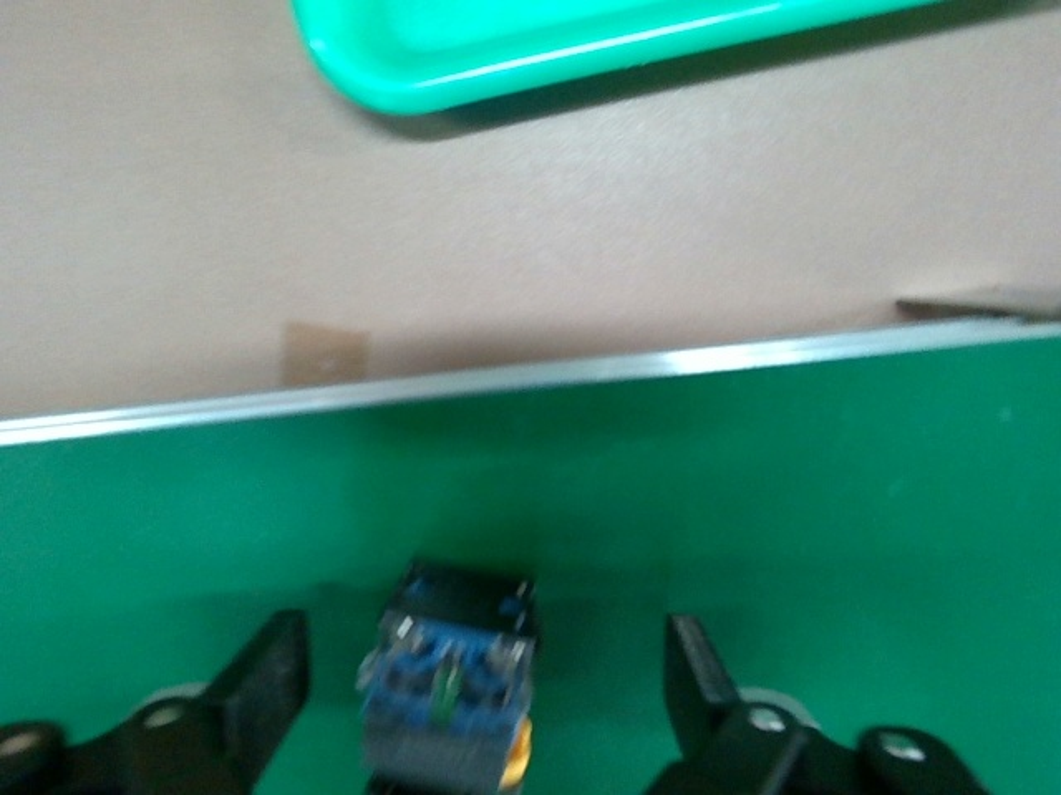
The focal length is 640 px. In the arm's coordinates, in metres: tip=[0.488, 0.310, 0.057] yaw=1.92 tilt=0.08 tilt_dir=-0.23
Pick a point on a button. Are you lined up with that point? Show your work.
Button: pixel (445, 683)
Where the gripper would land: (492, 633)
Error right in the picture ~ -0.008 m
Error up in the picture ~ 0.005 m (measured parallel to the ground, though from here the point appears below the landing spot)
Picture right, in the arm's axes = (cos(yaw), sin(yaw)) = (cos(1.92), sin(1.92)) = (-0.342, 0.940)
Picture up, in the arm's axes = (-sin(yaw), cos(yaw)) = (-0.940, -0.342)
Move = error right * picture right + error up * picture up = -0.008 * (-0.342, 0.940) + 0.005 * (-0.940, -0.342) = (-0.002, -0.009) m
Target = tip + move = (0.488, 0.310) + (-0.002, -0.009) = (0.486, 0.301) m
Length of the move = sqrt((-0.002)**2 + (-0.009)**2) = 0.009 m
Lined up (within 0.02 m)? 0.009 < 0.02, so yes
